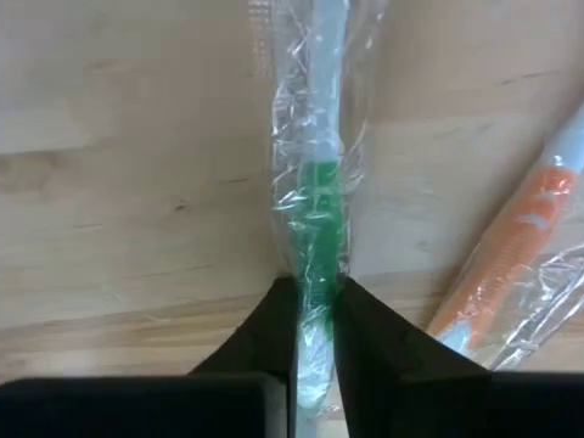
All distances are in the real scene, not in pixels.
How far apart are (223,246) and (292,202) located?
0.017 metres

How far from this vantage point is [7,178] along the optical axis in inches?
2.77

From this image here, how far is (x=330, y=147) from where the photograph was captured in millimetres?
74

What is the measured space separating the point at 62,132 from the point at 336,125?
0.153ft

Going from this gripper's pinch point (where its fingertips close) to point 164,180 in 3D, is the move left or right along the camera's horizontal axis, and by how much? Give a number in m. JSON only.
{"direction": "left", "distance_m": 0.030}

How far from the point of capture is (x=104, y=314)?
0.323ft

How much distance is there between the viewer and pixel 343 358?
0.080 metres

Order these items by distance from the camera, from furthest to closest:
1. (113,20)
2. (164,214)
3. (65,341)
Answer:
(65,341)
(164,214)
(113,20)

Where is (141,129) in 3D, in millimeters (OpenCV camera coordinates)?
(-25, -15, 64)

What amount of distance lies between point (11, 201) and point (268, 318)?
0.179 feet

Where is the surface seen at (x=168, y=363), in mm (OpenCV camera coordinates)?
(-36, 42, 114)

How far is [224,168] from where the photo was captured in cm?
7.1

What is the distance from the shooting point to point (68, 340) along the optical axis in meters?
0.105

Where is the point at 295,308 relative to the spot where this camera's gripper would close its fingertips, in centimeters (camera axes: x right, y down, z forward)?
(-0.6, -0.1, -2.5)

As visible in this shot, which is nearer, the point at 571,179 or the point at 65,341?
the point at 571,179

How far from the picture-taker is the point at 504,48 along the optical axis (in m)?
0.059

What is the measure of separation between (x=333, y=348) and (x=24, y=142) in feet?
0.245

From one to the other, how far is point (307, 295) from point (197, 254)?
28mm

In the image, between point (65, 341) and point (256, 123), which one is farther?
point (65, 341)

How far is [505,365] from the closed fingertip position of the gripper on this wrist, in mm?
62

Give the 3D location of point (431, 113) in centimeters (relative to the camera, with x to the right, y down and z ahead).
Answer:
(2.3, -1.7, 6.5)

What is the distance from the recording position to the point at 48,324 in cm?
10.0

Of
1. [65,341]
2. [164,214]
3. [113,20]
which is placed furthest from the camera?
[65,341]

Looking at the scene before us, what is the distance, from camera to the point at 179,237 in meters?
0.080

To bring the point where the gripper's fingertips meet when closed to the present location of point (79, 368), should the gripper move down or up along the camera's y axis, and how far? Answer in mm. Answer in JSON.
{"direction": "down", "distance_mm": 24}

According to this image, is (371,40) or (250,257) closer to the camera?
(371,40)

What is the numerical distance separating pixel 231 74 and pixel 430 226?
0.051 meters
